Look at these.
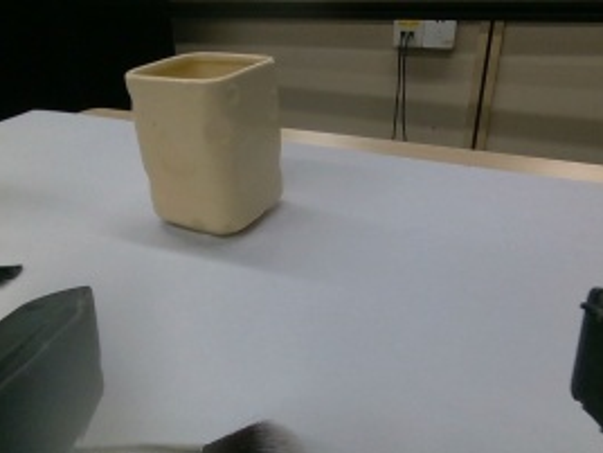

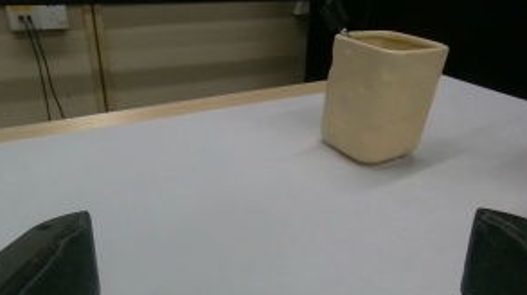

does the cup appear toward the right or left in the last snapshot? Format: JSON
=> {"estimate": "right"}
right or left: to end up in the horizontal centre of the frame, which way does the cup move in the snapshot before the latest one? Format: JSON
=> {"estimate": "right"}
